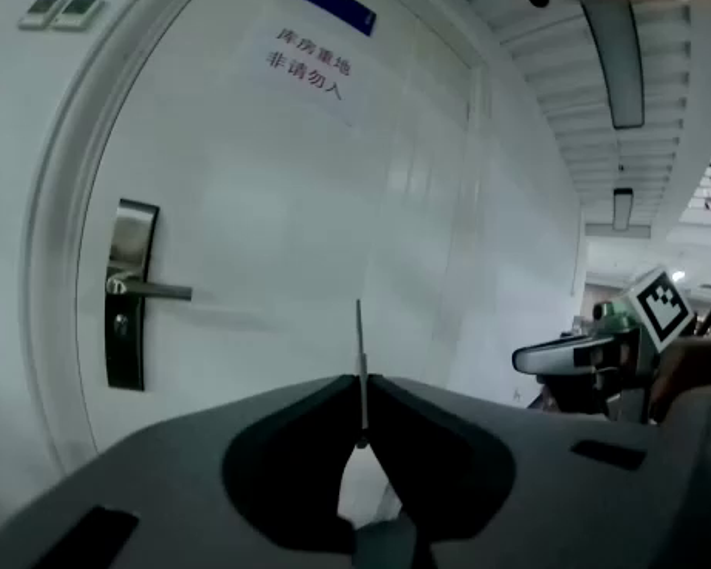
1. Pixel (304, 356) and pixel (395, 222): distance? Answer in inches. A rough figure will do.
15 in
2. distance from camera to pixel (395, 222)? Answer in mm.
573 mm
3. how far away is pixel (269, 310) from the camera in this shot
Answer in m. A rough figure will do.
0.43 m
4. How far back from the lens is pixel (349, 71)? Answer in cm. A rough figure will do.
43 cm
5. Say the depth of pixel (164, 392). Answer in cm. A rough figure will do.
34 cm
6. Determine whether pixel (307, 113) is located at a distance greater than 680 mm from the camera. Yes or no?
no
